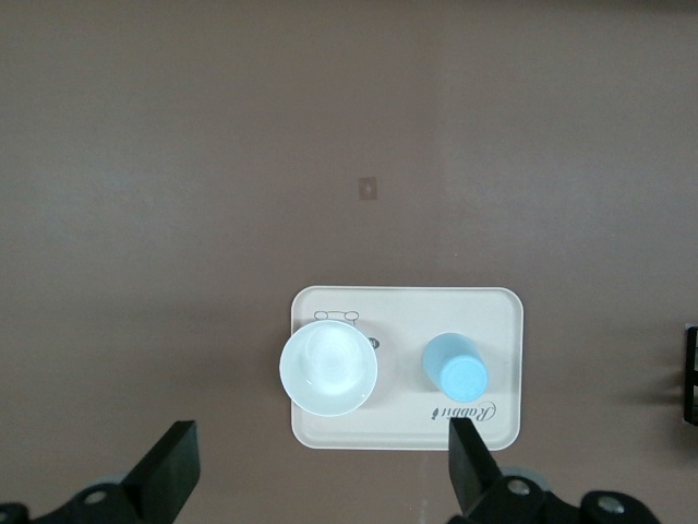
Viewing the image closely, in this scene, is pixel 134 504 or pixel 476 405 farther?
pixel 476 405

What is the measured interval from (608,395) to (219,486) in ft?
1.786

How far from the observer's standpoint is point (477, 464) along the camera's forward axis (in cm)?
11.7

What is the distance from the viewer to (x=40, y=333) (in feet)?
1.887

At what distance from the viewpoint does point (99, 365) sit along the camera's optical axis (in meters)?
0.576

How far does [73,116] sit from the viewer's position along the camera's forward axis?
1.837 feet

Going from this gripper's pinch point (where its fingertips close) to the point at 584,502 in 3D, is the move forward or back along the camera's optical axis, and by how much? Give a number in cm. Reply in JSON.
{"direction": "back", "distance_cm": 6.4}

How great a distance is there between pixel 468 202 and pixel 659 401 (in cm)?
37.2

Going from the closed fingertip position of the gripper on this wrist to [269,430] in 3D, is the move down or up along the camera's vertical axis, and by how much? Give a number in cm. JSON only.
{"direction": "down", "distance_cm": 16.2}

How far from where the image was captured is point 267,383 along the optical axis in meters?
0.573

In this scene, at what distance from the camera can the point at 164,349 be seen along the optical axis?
57.3cm

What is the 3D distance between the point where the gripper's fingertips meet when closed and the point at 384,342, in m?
0.408

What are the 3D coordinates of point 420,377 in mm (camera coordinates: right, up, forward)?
(91, -148, 568)

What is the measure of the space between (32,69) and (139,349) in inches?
15.71

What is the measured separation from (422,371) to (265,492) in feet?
0.901

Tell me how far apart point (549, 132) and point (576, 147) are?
4.1 centimetres

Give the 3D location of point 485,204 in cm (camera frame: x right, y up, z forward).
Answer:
(17.6, 8.2, 55.6)

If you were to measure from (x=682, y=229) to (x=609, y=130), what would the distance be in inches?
6.43

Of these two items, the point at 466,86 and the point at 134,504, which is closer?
the point at 134,504

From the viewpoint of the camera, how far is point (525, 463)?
57.2 cm

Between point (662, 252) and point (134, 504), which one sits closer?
point (134, 504)

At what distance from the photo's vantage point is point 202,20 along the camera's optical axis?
1.807ft

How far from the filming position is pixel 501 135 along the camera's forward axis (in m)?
0.551

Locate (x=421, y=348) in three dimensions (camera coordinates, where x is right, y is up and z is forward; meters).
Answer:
(0.093, -0.110, 0.566)

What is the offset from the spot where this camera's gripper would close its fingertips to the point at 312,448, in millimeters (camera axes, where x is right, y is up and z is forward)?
(-44, -185, 411)
